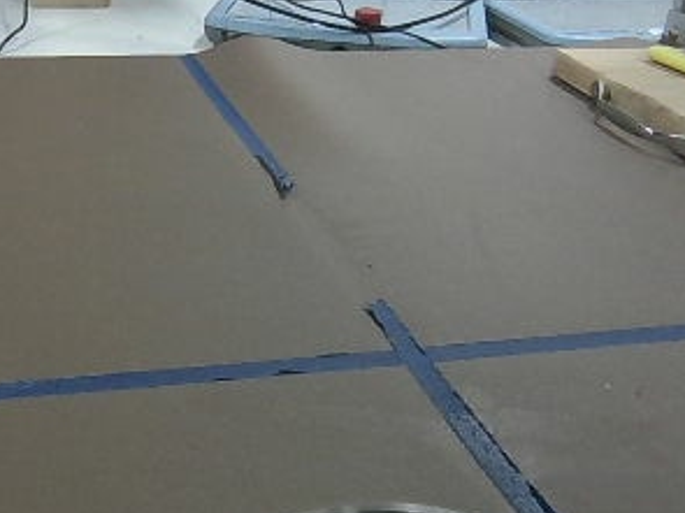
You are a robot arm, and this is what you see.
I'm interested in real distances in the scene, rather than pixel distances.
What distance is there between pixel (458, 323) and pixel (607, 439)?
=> Around 3.2 inches
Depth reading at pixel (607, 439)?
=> Around 13.8 inches
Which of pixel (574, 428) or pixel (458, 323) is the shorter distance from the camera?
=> Pixel (574, 428)
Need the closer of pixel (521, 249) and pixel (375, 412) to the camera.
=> Pixel (375, 412)
